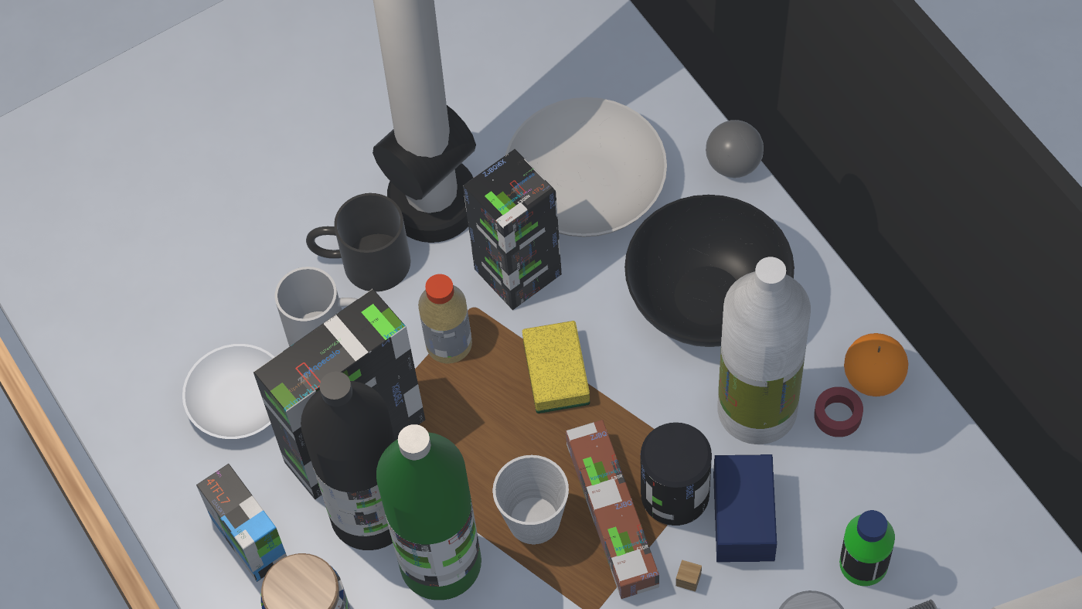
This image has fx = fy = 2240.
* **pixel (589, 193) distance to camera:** 261 cm
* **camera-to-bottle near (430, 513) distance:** 218 cm
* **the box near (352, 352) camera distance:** 227 cm
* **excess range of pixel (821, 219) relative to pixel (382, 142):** 54 cm
